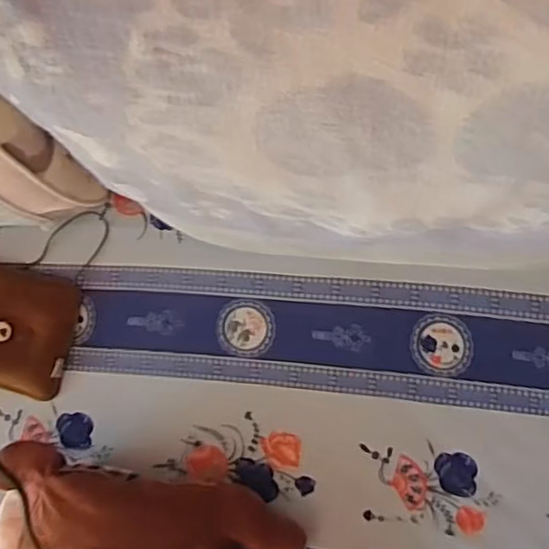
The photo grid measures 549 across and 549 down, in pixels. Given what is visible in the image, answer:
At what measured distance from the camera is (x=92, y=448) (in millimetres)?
976

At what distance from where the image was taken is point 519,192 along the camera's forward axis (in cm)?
52.7

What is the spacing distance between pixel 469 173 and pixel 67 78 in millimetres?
320

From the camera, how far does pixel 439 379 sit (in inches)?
33.71

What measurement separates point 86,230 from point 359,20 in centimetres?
67.5

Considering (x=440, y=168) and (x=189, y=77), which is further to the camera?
(x=440, y=168)

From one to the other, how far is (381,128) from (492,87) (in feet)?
0.286

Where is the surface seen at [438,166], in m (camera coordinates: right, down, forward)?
(0.135, -0.089, 0.503)

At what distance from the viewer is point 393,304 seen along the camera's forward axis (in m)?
0.872

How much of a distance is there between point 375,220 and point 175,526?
500mm

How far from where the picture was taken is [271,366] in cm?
91.6

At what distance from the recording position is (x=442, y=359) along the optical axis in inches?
33.70

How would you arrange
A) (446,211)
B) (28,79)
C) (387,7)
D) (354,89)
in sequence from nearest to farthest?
1. (387,7)
2. (354,89)
3. (28,79)
4. (446,211)

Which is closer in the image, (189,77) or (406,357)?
(189,77)

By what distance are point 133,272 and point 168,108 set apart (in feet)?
1.723

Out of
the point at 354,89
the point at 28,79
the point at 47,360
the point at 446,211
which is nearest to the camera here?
the point at 354,89

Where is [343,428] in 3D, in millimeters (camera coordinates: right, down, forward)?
(99, 218, 891)

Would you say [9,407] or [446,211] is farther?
[9,407]

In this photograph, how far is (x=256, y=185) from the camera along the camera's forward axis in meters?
0.573

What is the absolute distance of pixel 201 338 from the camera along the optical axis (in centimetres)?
94.4

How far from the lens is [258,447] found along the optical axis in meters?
0.922

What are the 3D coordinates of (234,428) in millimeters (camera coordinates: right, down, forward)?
(-56, 225, 932)

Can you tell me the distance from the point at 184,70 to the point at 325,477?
25.13 inches
